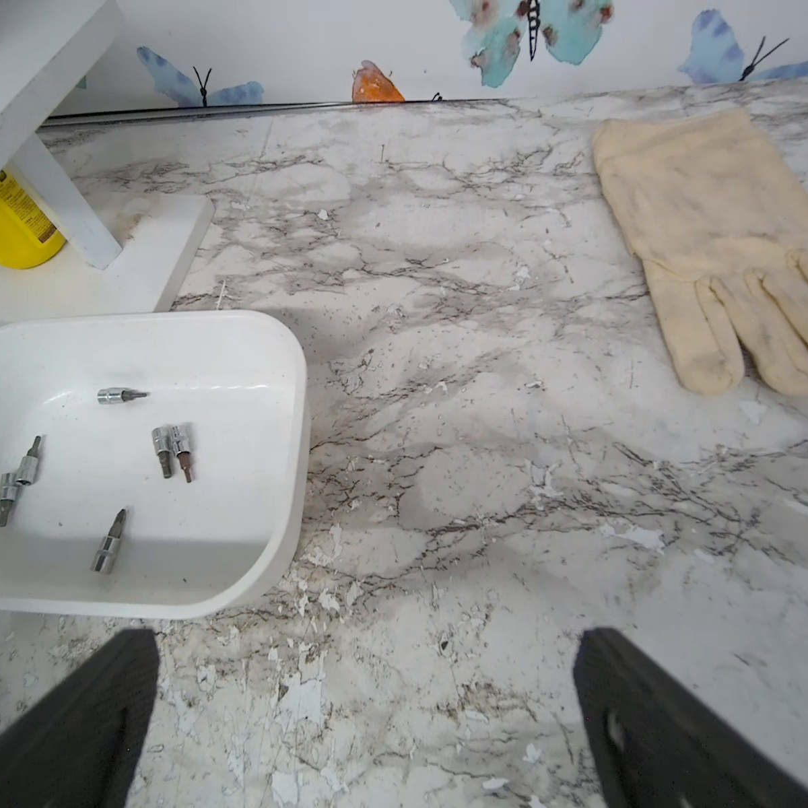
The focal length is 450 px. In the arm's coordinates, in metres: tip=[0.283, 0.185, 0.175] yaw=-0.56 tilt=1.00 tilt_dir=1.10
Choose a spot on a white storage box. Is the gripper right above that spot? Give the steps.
White storage box: pixel (222, 420)
Spot straight below the gripper: (401, 675)
Gap right in the image ≈ -0.118 m
Gap up in the image ≈ 0.145 m
Image right, in the arm's axes = (cos(yaw), sin(yaw)) = (cos(-0.56), sin(-0.56)) = (0.847, -0.531)
Image up, in the arm's axes = (-sin(yaw), cos(yaw)) = (0.531, 0.847)
Move = gap right × image right + gap up × image up = -0.118 × (0.847, -0.531) + 0.145 × (0.531, 0.847) = (-0.023, 0.185) m
Goal = tip + move = (0.283, 0.185) + (-0.023, 0.185) = (0.260, 0.370) m
Length of the move = √((-0.023)² + 0.185²) = 0.186 m
Lined up (within 0.02 m)? 0.186 ≥ 0.02, so no
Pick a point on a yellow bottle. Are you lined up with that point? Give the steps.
Yellow bottle: pixel (13, 217)
Spot straight below the gripper: (401, 675)
Gap right in the image ≈ -0.282 m
Gap up in the image ≈ 0.286 m
Image right, in the arm's axes = (cos(yaw), sin(yaw)) = (cos(-0.56), sin(-0.56)) = (0.847, -0.531)
Image up, in the arm's axes = (-sin(yaw), cos(yaw)) = (0.531, 0.847)
Move = gap right × image right + gap up × image up = -0.282 × (0.847, -0.531) + 0.286 × (0.531, 0.847) = (-0.087, 0.392) m
Goal = tip + move = (0.283, 0.185) + (-0.087, 0.392) = (0.196, 0.577) m
Length of the move = √((-0.087)² + 0.392²) = 0.402 m
Lined up (within 0.02 m)? 0.402 ≥ 0.02, so no
